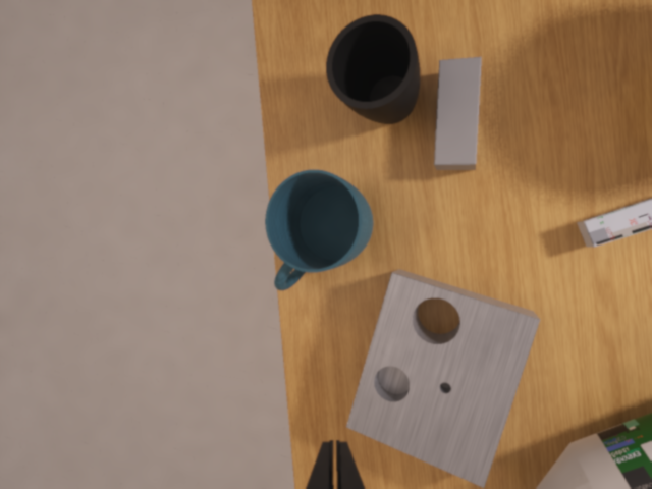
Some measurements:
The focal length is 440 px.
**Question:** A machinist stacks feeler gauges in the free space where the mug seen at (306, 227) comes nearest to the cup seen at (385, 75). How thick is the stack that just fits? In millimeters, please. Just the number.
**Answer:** 50

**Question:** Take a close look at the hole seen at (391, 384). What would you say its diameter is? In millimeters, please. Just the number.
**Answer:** 29

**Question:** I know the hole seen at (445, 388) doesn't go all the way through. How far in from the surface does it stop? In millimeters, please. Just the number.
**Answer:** 14

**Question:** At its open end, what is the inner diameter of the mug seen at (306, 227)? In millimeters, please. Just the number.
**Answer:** 77

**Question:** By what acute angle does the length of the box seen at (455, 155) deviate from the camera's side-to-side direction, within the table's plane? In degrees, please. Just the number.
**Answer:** 87

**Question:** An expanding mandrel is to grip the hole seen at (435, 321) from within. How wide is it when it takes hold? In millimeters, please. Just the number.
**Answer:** 37

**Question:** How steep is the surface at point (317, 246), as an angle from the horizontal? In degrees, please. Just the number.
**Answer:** 1

